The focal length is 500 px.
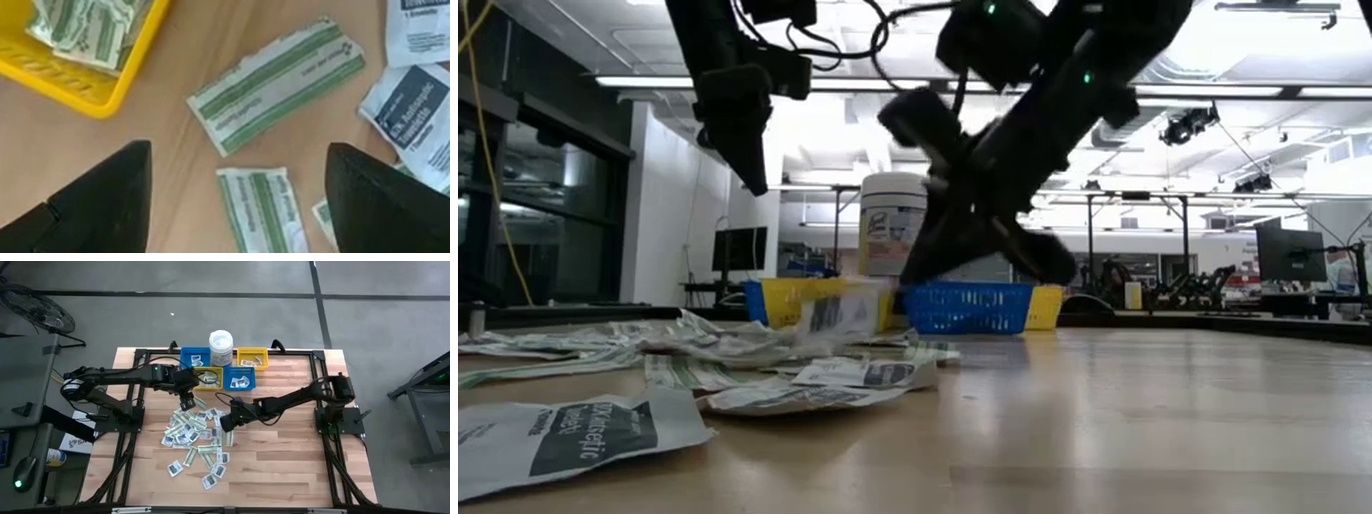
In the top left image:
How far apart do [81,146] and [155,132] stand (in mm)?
40

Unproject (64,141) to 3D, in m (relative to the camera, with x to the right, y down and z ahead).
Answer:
(-0.084, 0.008, 0.257)

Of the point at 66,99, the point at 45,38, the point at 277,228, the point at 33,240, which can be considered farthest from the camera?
the point at 277,228

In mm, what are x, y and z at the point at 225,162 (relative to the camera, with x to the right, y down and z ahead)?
(0, 17, 249)

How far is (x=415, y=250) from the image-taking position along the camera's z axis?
0.244 feet

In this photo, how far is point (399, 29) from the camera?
23.5cm

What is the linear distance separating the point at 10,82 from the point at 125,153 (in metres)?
0.186

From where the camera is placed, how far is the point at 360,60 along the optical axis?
23.8 cm

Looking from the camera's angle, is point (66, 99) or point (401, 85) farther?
point (401, 85)

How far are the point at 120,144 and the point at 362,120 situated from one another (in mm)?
121

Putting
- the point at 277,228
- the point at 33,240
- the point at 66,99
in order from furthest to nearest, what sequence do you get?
the point at 277,228
the point at 66,99
the point at 33,240

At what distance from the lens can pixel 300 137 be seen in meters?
0.245

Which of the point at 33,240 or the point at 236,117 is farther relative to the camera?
the point at 236,117

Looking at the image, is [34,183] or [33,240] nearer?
[33,240]

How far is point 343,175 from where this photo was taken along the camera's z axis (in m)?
0.097

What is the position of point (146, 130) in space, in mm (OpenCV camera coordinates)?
(-40, 2, 252)

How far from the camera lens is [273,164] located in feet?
0.810

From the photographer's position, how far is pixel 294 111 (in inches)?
9.60

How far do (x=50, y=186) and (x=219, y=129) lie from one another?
3.74 inches

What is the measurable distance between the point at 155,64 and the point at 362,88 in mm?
102

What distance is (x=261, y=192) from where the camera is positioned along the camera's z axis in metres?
0.247

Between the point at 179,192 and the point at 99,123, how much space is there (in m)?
0.054

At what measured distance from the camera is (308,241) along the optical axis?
0.808 feet
